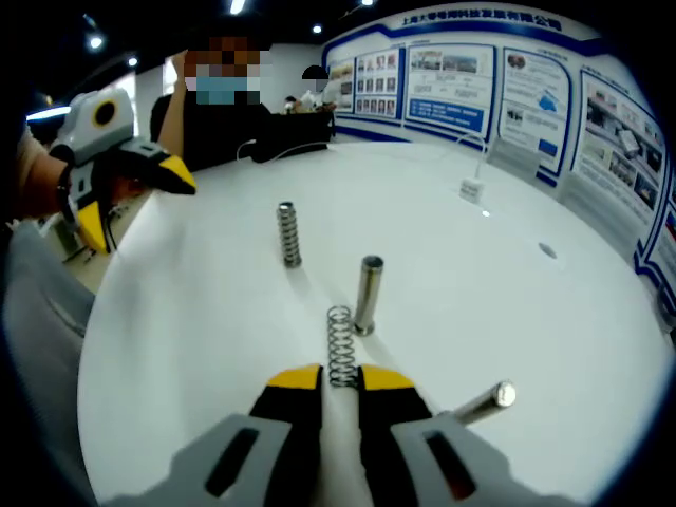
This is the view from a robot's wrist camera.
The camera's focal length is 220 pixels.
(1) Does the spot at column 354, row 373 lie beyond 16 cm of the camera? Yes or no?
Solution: no
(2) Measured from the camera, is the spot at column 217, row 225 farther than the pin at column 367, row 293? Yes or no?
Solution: yes
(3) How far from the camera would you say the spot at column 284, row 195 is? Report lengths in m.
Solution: 0.317 m
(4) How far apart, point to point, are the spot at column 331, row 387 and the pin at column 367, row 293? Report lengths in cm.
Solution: 5.8 cm
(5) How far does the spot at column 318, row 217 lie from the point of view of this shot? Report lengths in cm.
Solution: 26.4 cm
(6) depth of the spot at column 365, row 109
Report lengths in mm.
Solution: 2809 mm
